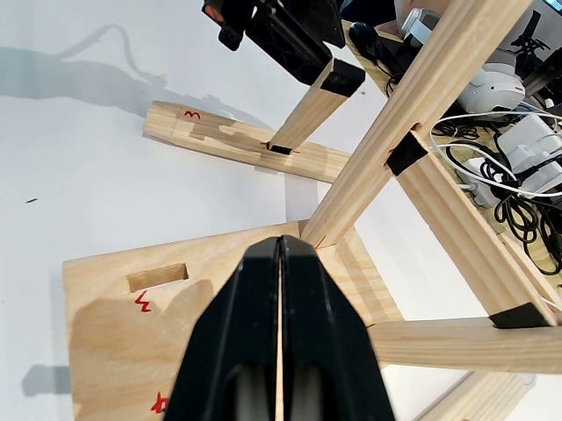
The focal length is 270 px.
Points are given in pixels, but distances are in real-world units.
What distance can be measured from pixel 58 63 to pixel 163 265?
0.246 metres

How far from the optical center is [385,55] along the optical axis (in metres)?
0.585

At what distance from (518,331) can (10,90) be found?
39.8cm

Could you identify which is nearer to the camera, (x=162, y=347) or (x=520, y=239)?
(x=162, y=347)

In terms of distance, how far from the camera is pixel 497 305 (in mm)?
137

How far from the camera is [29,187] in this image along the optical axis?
0.631ft

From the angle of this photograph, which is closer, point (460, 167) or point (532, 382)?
point (532, 382)

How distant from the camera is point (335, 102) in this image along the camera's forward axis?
0.213 metres

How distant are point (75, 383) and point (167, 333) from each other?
1.88 inches

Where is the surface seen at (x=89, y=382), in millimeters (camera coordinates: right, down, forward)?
(-101, 82, 139)

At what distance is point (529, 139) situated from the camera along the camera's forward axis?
465mm

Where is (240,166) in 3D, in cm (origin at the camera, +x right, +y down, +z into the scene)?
(-4.3, -6.4, 28.1)

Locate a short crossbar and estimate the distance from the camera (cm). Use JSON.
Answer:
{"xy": [307, 110], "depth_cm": 22.1}

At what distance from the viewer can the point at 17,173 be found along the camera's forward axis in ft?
0.636

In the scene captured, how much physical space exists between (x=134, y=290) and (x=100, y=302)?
19 mm

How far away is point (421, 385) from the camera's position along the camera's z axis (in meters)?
0.238

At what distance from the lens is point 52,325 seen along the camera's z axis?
0.525 ft

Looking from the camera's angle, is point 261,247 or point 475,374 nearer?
point 261,247
